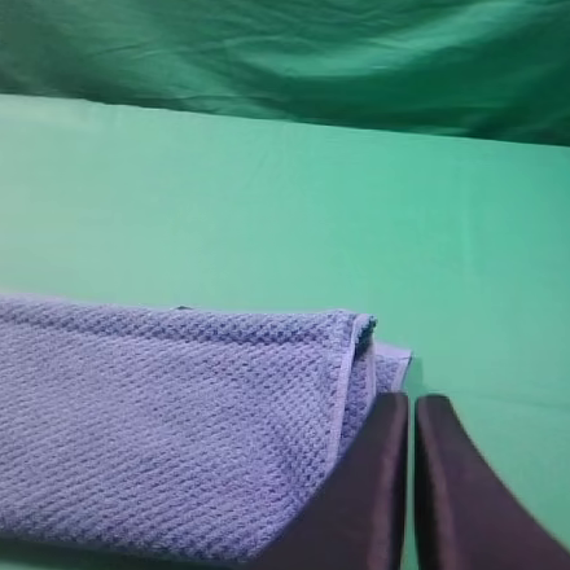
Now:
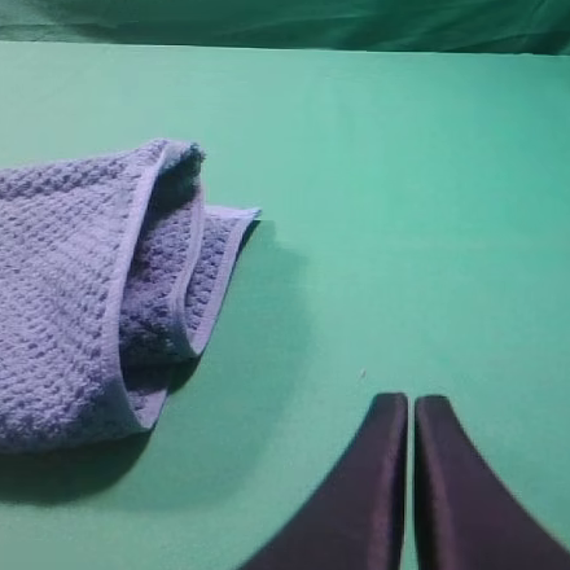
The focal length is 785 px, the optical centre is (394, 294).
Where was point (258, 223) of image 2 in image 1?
[413, 360]
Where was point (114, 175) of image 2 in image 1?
[314, 338]
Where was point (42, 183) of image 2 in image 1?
[263, 334]
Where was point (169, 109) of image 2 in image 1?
[339, 218]
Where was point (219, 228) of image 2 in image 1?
[385, 375]
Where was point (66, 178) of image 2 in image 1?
[280, 333]
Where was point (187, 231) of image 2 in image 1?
[364, 386]
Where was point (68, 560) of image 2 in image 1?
out of view
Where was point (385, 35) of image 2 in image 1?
[520, 120]
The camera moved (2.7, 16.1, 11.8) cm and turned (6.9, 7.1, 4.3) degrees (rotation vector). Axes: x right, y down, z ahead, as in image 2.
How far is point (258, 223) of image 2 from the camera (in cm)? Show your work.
Same point in image 1: (413, 360)
Lens distortion: small
With the camera's turn undone = (413, 360) rotated by (-6.9, -7.1, -4.3) degrees = (324, 459)
Disparity in y = 459 - 223 = 236 px
Pixels from centre = 459 - 294 = 165 px
Depth = (focal length * move down - pixels from centre * move ahead) / disparity = (785 * 16.1 - 165 * 11.8) / 236 = (12638.5 - 1947) / 236 = 10691.5 / 236 = 45.3 cm
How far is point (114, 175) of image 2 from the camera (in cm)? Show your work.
Same point in image 1: (314, 338)
Lens distortion: small
With the camera's turn undone = (314, 338) rotated by (-6.9, -7.1, -4.3) degrees = (219, 446)
Disparity in y = 446 - 175 = 271 px
Pixels from centre = 446 - 294 = 152 px
Depth = (focal length * move down - pixels from centre * move ahead) / disparity = (785 * 16.1 - 152 * 11.8) / 271 = (12638.5 - 1793.6) / 271 = 10844.9 / 271 = 40.0 cm
